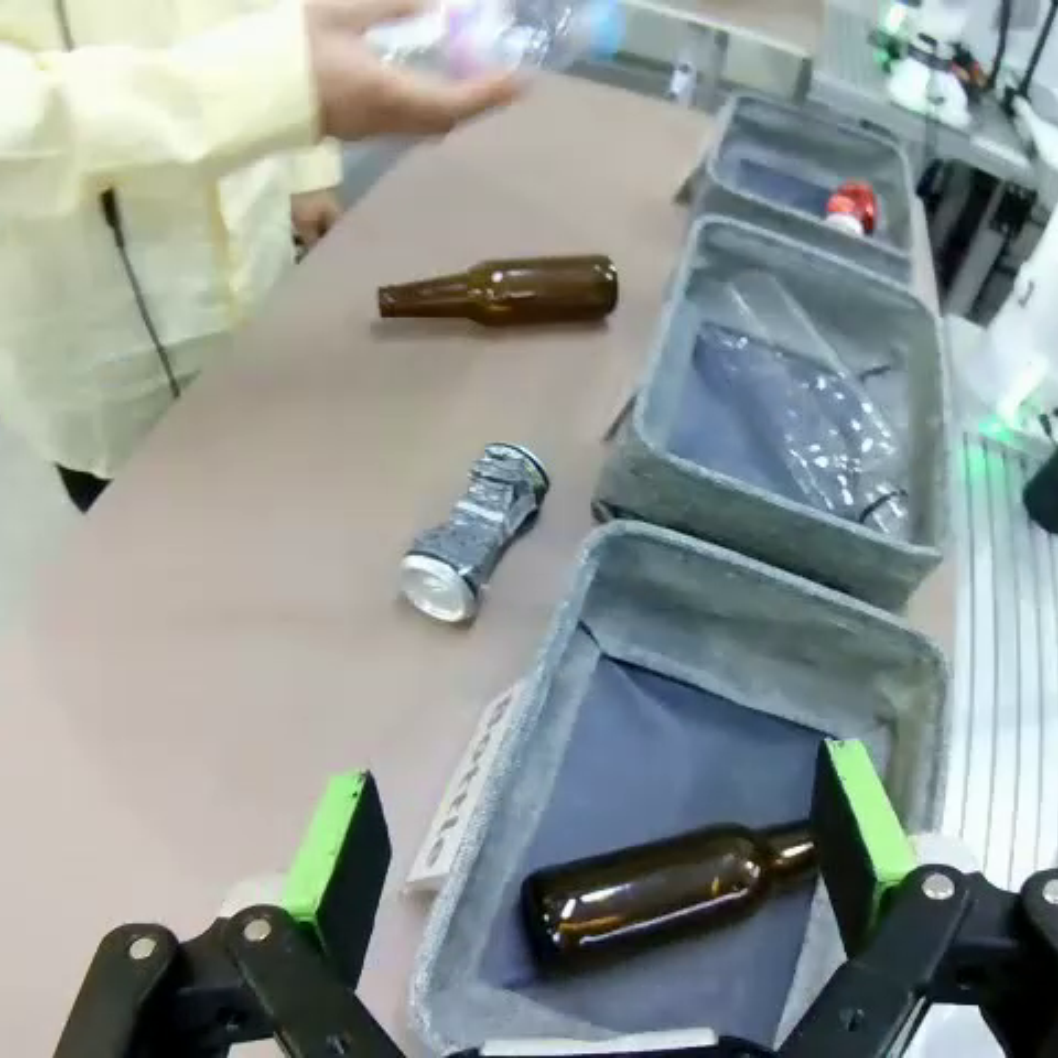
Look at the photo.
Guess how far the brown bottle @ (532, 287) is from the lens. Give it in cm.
Approx. 59.7cm.

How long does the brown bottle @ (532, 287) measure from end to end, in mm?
Approx. 189mm.

